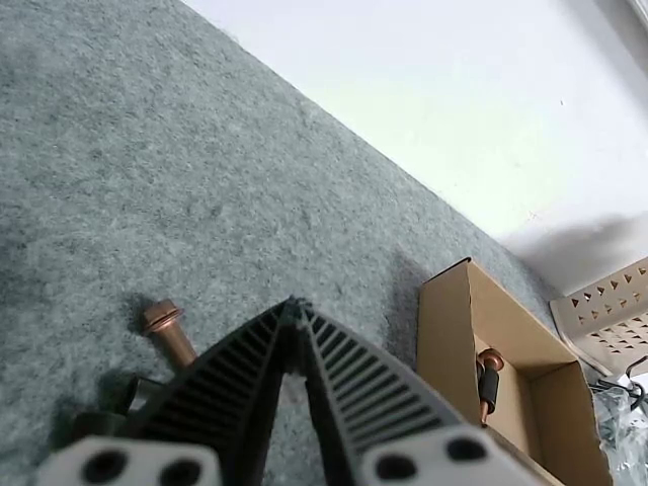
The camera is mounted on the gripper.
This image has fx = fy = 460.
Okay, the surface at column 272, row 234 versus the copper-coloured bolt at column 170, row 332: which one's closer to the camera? The nearer one is the copper-coloured bolt at column 170, row 332.
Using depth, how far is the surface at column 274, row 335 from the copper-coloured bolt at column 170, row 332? Estimated: 9.7 centimetres.
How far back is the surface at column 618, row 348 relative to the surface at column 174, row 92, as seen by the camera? It's 26.0 centimetres deeper.
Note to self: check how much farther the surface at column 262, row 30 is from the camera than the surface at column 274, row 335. My estimate is 27.5 centimetres.
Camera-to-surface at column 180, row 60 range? Roughly 32.7 centimetres from the viewpoint.
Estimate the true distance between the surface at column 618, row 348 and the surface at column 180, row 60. ~58.3 centimetres
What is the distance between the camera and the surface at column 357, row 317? Close to 30.4 centimetres.
